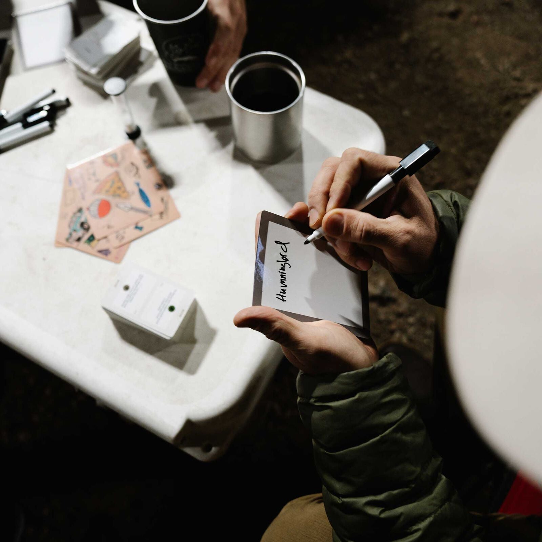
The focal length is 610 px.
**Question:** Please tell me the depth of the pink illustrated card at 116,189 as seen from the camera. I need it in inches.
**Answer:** The distance between the lens and the pink illustrated card at 116,189 is 26.7 in.

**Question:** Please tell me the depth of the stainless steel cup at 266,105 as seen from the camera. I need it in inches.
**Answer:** The distance between the lens and the stainless steel cup at 266,105 is 25.5 in.

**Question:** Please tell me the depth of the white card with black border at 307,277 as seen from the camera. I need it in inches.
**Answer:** The distance between the lens and the white card with black border at 307,277 is 23.0 in.

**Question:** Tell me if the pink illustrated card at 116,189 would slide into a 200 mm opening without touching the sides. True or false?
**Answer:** True.

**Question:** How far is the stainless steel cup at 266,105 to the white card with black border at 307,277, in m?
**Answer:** The estimated distance from the white card with black border at 307,277 to the stainless steel cup at 266,105 is 0.197 m.

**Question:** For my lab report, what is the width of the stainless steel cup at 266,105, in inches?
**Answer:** The breadth of the stainless steel cup at 266,105 is about 2.9 in.

